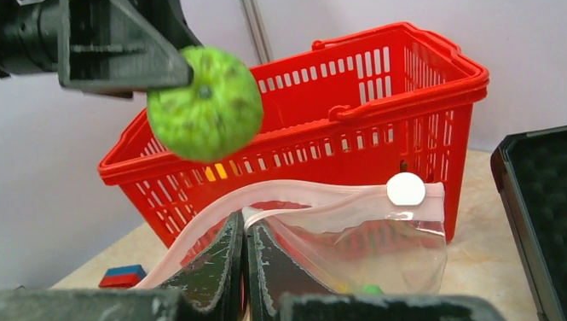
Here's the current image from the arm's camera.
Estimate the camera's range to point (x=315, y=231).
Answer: about 0.149 m
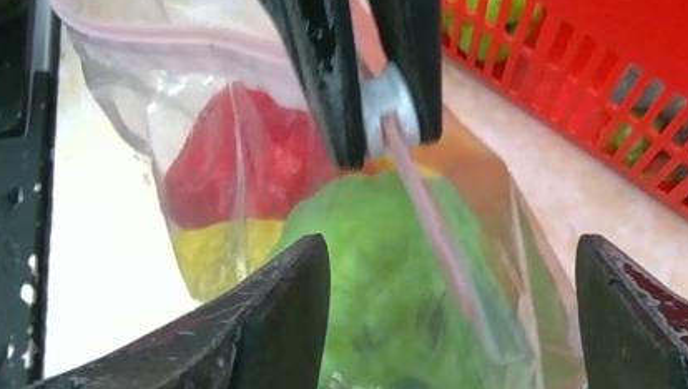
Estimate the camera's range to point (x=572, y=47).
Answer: about 0.393 m
